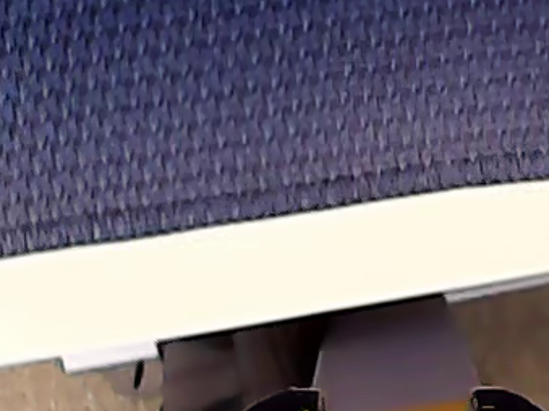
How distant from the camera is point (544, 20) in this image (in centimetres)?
32.6

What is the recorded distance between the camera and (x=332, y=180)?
340 millimetres

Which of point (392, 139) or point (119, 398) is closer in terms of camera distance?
point (392, 139)

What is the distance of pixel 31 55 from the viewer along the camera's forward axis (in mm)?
339

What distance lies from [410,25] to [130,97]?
3.58 inches

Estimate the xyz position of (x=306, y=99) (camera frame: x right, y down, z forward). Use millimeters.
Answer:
(10, -33, 335)

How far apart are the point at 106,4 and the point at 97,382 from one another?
2.984 feet

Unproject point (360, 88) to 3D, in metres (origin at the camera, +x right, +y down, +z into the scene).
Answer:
(0.027, -0.037, 0.333)

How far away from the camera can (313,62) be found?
332 mm

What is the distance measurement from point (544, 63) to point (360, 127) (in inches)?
2.43

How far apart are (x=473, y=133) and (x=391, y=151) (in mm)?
27

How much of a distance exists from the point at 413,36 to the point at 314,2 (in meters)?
0.032

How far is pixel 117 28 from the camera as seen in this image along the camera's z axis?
1.098 feet

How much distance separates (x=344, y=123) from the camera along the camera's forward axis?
1.101 ft

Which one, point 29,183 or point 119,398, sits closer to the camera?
point 29,183

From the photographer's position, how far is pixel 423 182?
1.112 ft

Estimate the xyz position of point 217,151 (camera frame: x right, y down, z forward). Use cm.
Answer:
(-1.8, -1.7, 34.0)

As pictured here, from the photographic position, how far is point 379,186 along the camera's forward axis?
34.0 cm

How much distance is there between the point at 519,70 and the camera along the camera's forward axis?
12.96 inches

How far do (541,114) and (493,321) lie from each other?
841 millimetres
